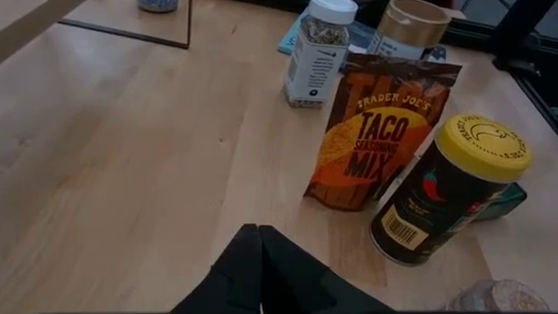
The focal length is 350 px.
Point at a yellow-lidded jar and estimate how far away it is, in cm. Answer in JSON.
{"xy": [450, 189], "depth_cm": 20.7}
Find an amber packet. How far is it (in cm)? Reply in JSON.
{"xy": [381, 146], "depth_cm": 24.9}
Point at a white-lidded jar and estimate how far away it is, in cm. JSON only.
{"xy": [321, 50], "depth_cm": 33.3}
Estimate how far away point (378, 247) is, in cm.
27.0
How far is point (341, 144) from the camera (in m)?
0.253
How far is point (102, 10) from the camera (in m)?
0.486
